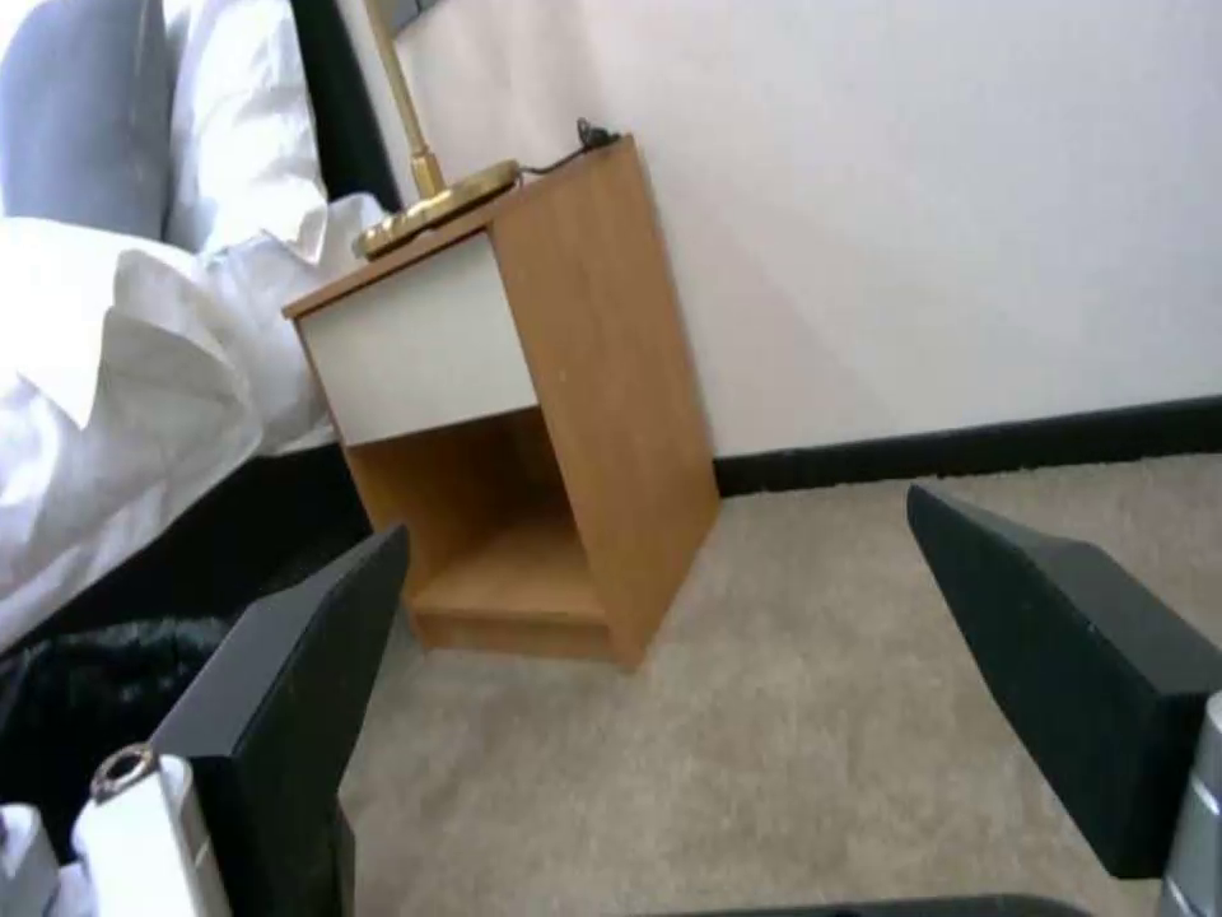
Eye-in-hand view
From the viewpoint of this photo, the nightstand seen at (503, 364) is six hundred seventy-nine millimetres away.
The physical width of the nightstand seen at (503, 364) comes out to four hundred ninety-six millimetres.
